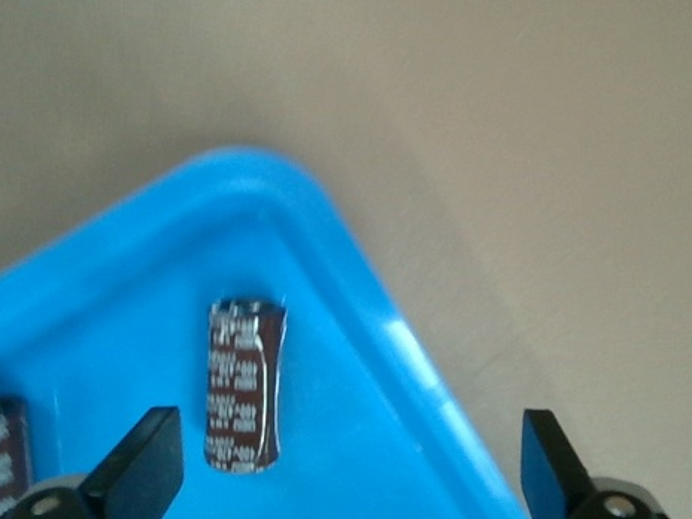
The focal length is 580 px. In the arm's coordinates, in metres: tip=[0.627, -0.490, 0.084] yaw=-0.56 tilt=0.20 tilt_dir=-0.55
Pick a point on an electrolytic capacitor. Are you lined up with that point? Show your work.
Electrolytic capacitor: pixel (246, 385)
Spot straight below the gripper: (325, 357)
Gap right in the picture ≈ -0.032 m
Gap up in the picture ≈ -0.002 m
Picture right, in the arm's axes = (cos(yaw), sin(yaw)) = (cos(-0.56), sin(-0.56)) = (0.847, -0.531)
Picture up, in the arm's axes = (-sin(yaw), cos(yaw)) = (0.531, 0.847)
Move = gap right × picture right + gap up × picture up = -0.032 × (0.847, -0.531) + (-0.002) × (0.531, 0.847) = (-0.028, 0.015) m
New position = tip + move = (0.627, -0.490) + (-0.028, 0.015) = (0.599, -0.475) m
Distance to move = √((-0.028)² + 0.015²) = 0.032 m
Lined up (within 0.02 m)? 0.032 ≥ 0.02, so no
